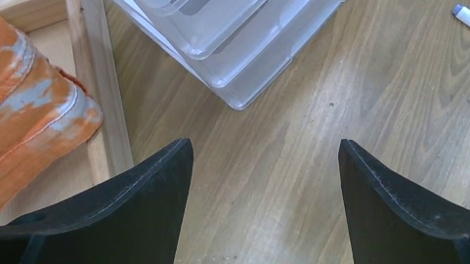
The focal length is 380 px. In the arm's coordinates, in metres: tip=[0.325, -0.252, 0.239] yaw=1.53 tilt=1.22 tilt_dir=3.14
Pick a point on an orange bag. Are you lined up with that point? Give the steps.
Orange bag: pixel (29, 115)
Spot straight below the gripper: (304, 200)
Error right in the image ≈ -0.194 m
Error up in the image ≈ 0.053 m
Image right, in the arm's axes = (cos(yaw), sin(yaw)) = (cos(1.53), sin(1.53)) = (0.041, 0.999)
Image up, in the arm's axes = (-sin(yaw), cos(yaw)) = (-0.999, 0.041)
Move = error right × image right + error up × image up = -0.194 × (0.041, 0.999) + 0.053 × (-0.999, 0.041) = (-0.061, -0.192) m
Goal = tip + move = (0.325, -0.252) + (-0.061, -0.192) = (0.264, -0.444) m
Length of the move = √((-0.061)² + (-0.192)²) = 0.201 m
Lined up (within 0.02 m)? 0.201 ≥ 0.02, so no
